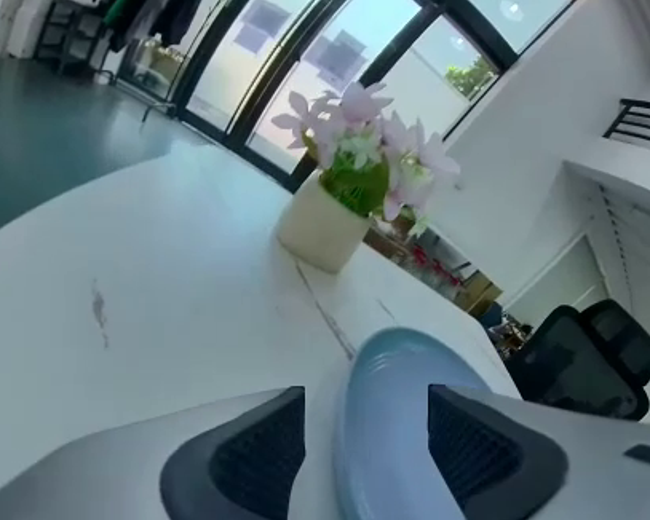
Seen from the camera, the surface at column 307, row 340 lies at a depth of 19 centimetres.
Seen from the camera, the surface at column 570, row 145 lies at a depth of 169 centimetres.
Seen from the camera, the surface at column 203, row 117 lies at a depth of 224 centimetres.
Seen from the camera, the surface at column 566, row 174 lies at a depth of 184 centimetres.
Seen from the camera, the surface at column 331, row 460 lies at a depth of 12 centimetres.
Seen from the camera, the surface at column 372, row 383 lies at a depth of 18 centimetres.
